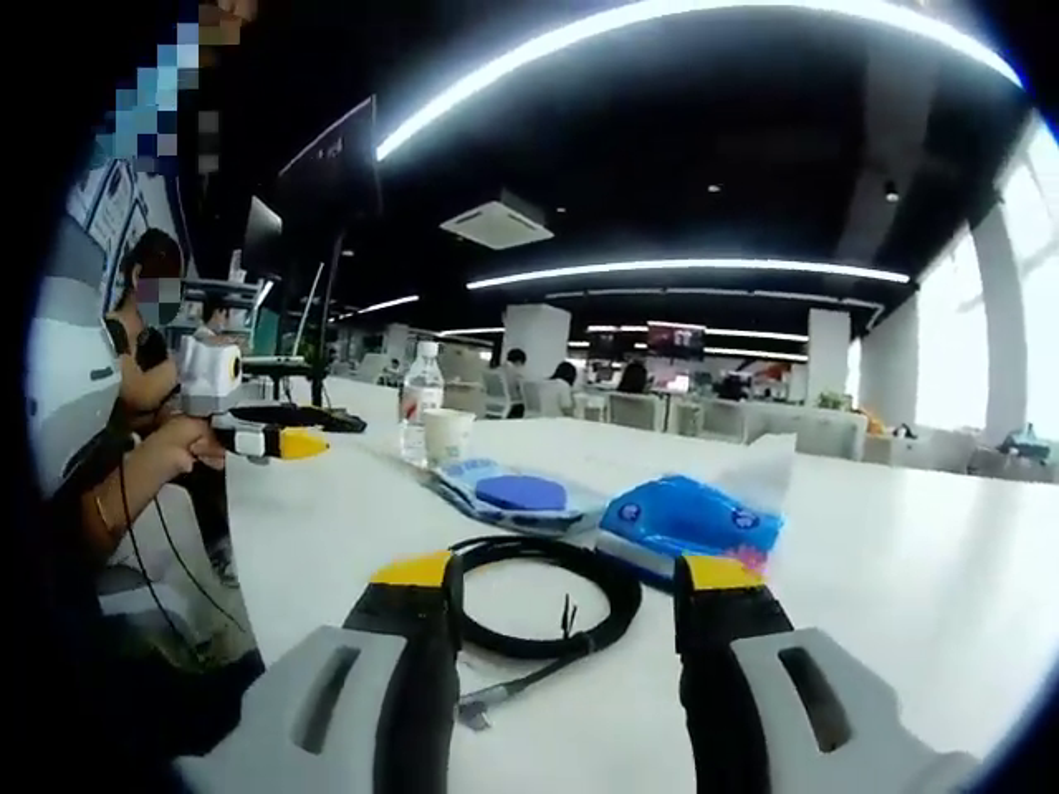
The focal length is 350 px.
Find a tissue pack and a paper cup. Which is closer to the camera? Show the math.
Tissue pack: at (670, 516), depth ≈ 24.7 cm
Paper cup: at (447, 425), depth ≈ 43.2 cm
Depths: 24.7 < 43.2
Closer: tissue pack
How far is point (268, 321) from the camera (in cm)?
116.5
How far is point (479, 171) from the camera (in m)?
2.960
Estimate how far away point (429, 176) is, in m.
2.959
